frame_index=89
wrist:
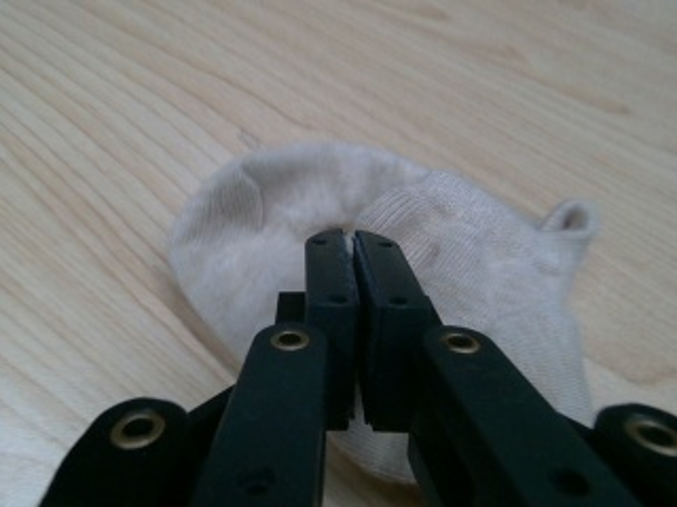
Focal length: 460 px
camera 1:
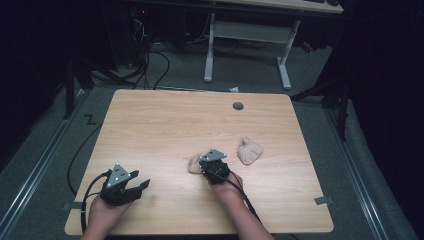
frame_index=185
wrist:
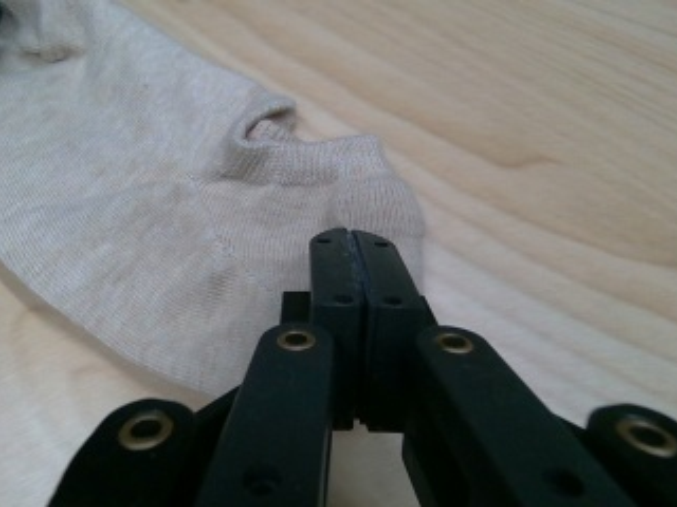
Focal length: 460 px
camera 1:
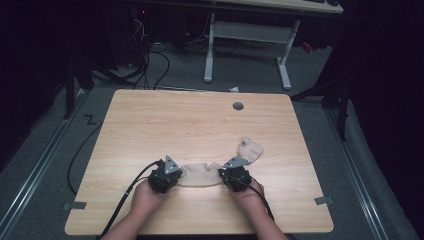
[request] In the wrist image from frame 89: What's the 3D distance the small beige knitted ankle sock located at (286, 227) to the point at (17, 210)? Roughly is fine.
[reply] About 9 cm
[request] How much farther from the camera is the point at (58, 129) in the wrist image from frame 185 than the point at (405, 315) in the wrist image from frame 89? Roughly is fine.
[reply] 4 cm
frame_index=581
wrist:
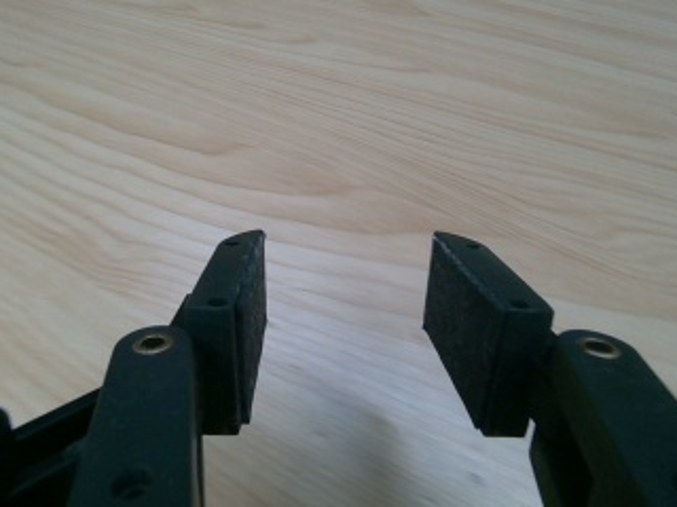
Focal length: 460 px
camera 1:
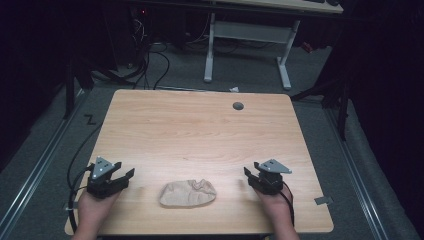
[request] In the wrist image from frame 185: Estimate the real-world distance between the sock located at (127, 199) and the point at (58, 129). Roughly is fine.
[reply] About 4 cm
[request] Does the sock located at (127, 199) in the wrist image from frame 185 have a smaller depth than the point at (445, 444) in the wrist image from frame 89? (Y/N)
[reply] N
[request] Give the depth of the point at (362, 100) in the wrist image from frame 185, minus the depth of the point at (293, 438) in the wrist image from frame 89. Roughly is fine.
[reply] 9 cm
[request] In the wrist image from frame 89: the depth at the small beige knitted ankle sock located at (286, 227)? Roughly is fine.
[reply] About 11 cm
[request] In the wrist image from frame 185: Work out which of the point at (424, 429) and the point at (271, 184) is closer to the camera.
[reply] The point at (424, 429)
